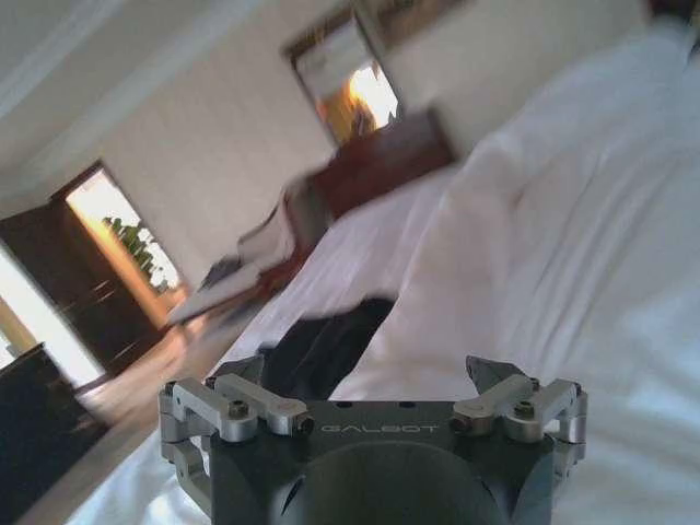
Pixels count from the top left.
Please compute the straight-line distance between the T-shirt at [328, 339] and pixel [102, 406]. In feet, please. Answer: about 13.3 ft
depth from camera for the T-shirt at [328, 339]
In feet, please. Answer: about 2.3 ft
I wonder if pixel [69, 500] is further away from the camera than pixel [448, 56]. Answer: no
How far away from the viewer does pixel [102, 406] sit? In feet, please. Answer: about 12.8 ft
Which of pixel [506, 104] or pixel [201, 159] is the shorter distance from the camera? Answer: pixel [506, 104]
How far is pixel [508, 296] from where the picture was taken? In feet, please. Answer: about 1.5 ft
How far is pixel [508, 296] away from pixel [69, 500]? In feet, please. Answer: about 9.6 ft
